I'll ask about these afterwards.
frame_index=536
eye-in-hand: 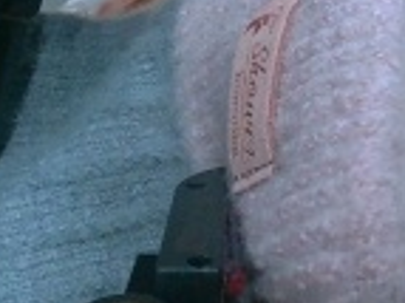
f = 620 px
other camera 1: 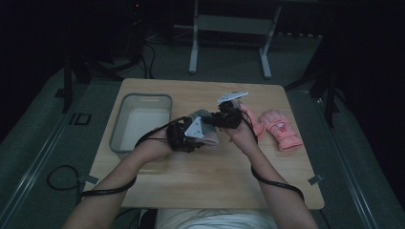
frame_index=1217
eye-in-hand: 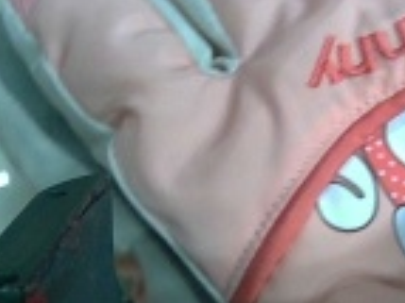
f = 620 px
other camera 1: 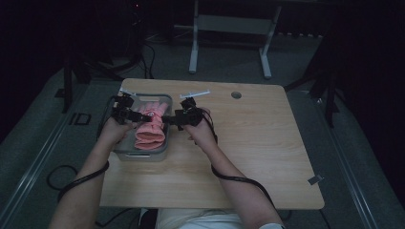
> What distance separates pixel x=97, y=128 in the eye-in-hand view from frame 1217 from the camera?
11.8 cm
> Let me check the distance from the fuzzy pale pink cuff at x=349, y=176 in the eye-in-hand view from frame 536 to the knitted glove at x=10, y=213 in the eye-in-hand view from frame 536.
7.2 cm
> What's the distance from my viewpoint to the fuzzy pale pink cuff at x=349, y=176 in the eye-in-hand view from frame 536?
7.8 cm
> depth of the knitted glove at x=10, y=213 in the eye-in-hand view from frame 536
12.1 cm
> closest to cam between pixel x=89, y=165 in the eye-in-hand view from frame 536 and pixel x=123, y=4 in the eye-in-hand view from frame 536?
pixel x=89, y=165 in the eye-in-hand view from frame 536
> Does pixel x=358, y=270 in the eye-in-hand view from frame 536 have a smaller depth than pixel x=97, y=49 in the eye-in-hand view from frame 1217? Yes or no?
yes
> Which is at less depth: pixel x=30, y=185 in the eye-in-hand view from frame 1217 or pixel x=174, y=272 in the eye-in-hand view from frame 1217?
pixel x=174, y=272 in the eye-in-hand view from frame 1217
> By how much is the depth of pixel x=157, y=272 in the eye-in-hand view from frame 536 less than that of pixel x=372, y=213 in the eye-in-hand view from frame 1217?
2.5 cm
